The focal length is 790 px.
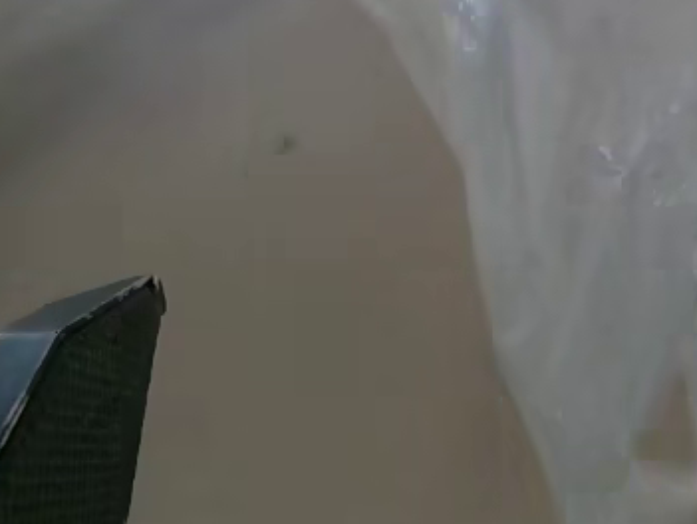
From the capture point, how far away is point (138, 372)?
9.4 cm

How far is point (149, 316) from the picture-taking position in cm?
10.2

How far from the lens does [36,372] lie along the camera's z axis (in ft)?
0.230

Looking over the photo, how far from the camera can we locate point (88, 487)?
7.6 centimetres

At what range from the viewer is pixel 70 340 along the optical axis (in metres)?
0.076

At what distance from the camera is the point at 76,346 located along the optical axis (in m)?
0.076

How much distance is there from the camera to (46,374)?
0.071m
